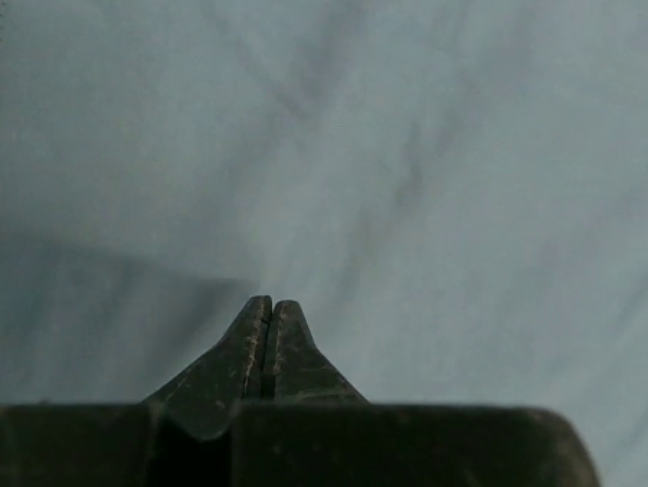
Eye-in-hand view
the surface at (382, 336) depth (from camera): 18.8 cm.
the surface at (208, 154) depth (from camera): 15.1 cm.
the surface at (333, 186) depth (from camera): 16.9 cm.
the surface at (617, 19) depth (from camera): 20.1 cm.
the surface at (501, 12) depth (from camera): 18.0 cm.
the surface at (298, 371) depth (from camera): 9.5 cm.
